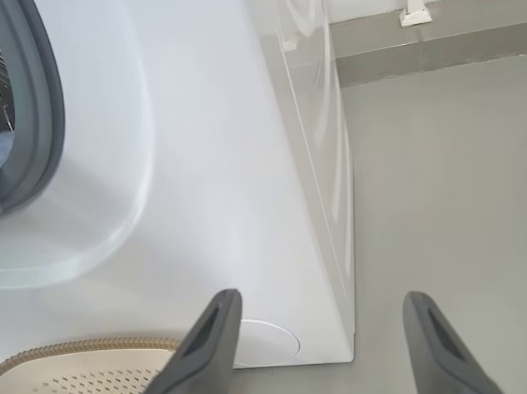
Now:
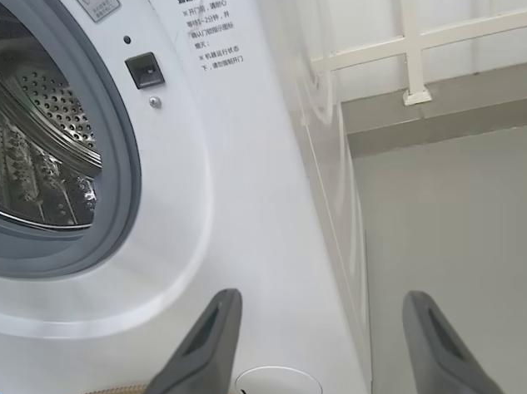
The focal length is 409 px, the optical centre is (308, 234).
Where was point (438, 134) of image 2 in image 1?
[436, 61]
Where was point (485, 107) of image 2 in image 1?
[491, 31]
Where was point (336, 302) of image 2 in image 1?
[314, 251]
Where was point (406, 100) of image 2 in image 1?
[403, 20]
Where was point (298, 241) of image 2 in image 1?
[265, 177]
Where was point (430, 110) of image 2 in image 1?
[429, 32]
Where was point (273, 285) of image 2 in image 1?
[238, 231]
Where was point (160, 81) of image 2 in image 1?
out of view
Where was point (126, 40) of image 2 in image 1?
out of view
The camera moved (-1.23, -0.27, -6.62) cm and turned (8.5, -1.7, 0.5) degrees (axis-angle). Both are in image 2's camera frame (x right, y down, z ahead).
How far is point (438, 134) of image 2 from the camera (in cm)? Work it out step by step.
Match in image 1: (436, 61)
Lens distortion: small
Without the rotation = (436, 61) rotated by (-8.5, 1.7, -0.5) degrees = (442, 126)
Shift in y = 126 - 134 = -8 px, too small to triangulate
Estimated depth: about 96.3 cm
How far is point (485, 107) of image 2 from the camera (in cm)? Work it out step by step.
Match in image 1: (491, 31)
Lens distortion: small
Without the rotation = (491, 31) rotated by (-8.5, 1.7, -0.5) degrees = (493, 98)
Shift in y = 98 - 107 = -9 px, too small to triangulate
Estimated depth: about 93.7 cm
